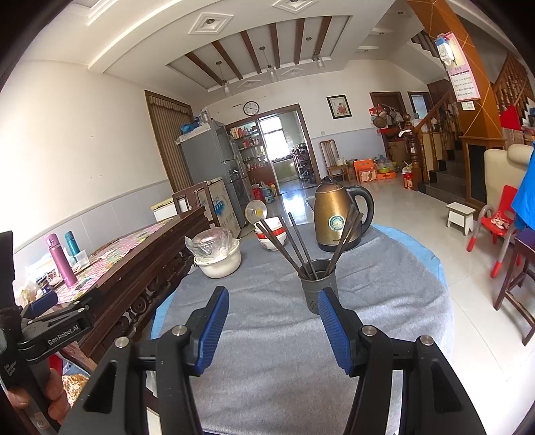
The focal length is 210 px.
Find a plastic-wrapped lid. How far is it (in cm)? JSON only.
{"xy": [212, 243], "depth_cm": 66.7}
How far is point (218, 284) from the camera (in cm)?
67.3
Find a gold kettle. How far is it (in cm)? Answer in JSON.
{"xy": [333, 201], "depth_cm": 59.9}
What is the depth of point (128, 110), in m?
1.671
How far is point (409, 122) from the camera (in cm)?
220.6
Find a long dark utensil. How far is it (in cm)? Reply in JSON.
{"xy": [272, 239], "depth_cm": 39.8}
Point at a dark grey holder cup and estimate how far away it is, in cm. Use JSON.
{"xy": [311, 287], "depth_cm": 39.3}
